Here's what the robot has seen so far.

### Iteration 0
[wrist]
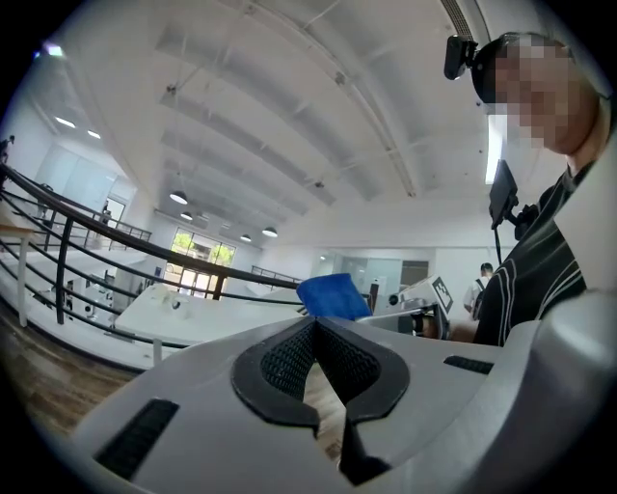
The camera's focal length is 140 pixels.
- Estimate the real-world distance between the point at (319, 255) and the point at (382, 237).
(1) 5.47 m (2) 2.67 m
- 2
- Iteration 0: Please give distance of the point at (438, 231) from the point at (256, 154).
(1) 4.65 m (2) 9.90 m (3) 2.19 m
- 1

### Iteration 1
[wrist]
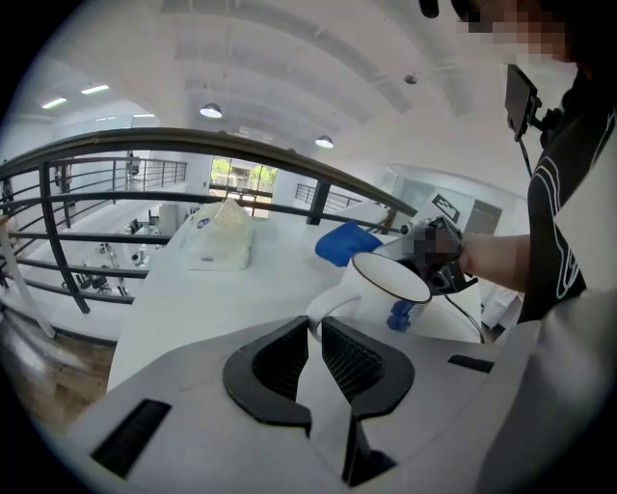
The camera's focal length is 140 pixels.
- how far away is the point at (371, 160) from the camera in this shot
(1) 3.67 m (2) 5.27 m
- 1
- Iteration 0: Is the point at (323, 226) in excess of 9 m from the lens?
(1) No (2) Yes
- 1
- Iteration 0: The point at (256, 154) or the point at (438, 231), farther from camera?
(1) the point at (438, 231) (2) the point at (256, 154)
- 2
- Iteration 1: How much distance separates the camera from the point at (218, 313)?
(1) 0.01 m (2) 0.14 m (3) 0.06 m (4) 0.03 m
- 2
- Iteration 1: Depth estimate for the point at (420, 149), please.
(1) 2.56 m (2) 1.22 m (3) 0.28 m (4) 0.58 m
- 1
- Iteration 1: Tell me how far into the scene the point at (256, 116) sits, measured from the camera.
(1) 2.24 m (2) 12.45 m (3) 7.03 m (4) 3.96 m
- 4
